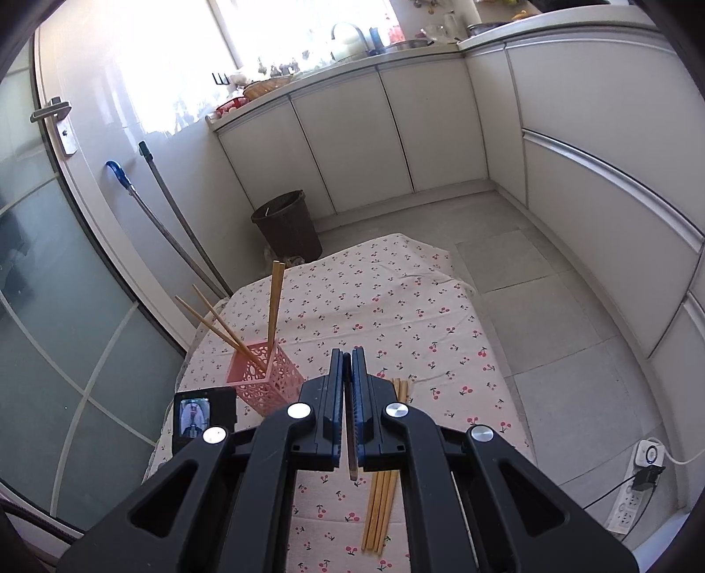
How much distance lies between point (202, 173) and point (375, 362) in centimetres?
104.1

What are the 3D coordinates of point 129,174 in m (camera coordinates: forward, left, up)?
(0.569, 0.665, 0.356)

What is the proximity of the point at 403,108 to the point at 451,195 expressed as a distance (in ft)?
1.64

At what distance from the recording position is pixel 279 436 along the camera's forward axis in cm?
6.4

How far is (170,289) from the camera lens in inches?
27.44

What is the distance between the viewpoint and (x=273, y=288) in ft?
1.13

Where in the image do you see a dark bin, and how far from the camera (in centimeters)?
(287,225), 108.0 centimeters

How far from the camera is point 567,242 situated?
647 mm

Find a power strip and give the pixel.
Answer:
(626, 507)

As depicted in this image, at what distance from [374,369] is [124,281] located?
0.56 metres

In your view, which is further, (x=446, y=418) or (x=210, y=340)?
(x=210, y=340)

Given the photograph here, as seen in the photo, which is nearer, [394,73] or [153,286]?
[153,286]

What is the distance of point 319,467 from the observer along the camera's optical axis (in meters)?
0.06

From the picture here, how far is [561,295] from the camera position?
633mm

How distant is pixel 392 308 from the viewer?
1.563ft

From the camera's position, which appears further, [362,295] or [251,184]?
[251,184]

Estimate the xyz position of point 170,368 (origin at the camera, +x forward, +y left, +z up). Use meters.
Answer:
(0.544, 0.434, -0.190)

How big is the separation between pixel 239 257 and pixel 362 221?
646mm

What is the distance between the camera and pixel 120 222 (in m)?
0.53
